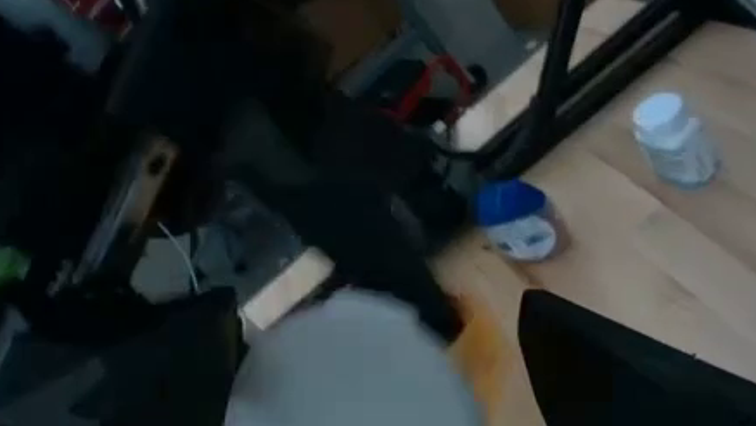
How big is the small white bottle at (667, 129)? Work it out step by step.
Physical size ~ 9.3 cm
Edge pixels: (650, 98), (699, 186)
Size in pixels = sqrt((699 - 650)**2 + (186 - 98)**2) = 101 px
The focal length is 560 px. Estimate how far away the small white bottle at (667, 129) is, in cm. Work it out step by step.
Depth = focal length * physical size / size in pixels = 560 * 9.3 / 101 = 51.6 cm
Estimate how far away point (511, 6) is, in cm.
239.3
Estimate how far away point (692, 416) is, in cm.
6.4
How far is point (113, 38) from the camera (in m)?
0.124
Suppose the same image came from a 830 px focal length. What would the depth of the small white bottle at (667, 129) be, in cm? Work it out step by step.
Depth = focal length * physical size / size in pixels = 830 * 9.3 / 101 = 76.4 cm
